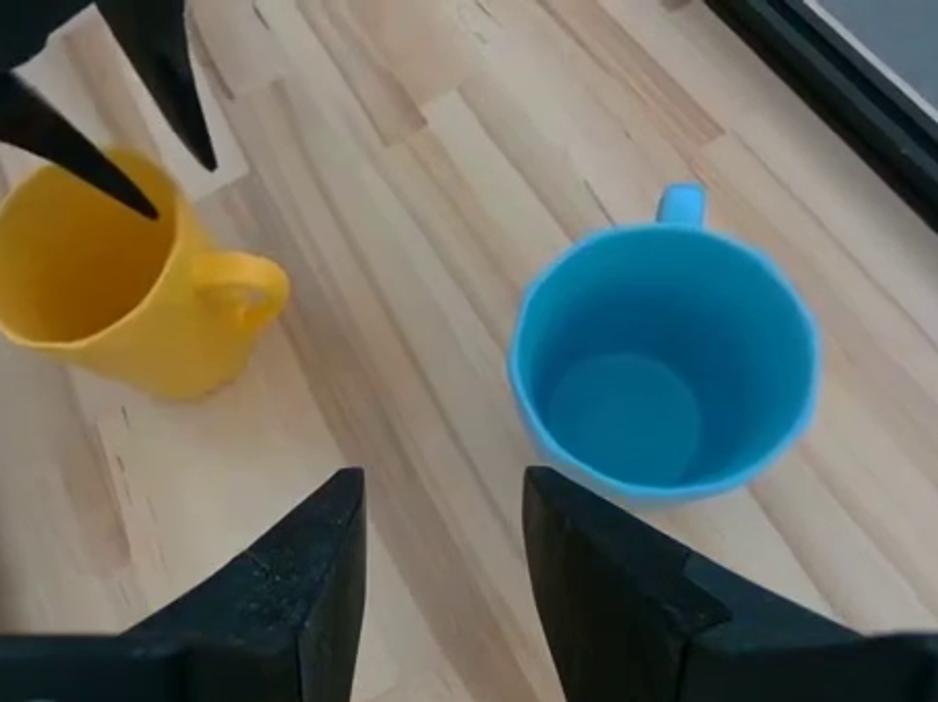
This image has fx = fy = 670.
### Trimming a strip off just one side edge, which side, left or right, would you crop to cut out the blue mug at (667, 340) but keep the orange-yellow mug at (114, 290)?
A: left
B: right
B

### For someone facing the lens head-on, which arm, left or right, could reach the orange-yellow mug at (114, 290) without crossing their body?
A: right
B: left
A

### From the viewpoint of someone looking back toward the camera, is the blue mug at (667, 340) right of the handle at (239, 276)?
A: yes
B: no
B

